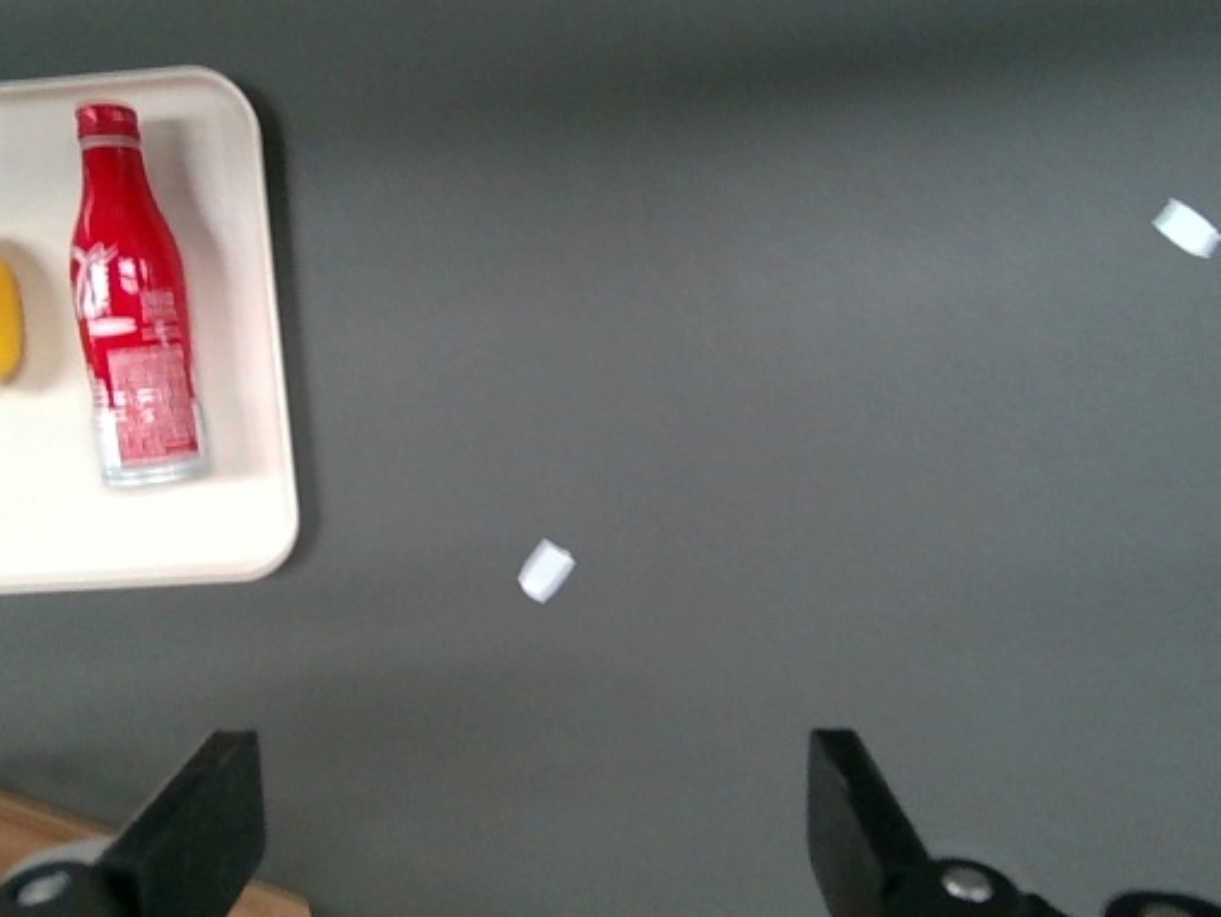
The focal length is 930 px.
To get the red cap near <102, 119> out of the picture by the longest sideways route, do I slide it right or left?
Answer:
Right
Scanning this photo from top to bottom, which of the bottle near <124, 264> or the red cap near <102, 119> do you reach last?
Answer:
The bottle
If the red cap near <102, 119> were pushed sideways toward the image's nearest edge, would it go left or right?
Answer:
Left
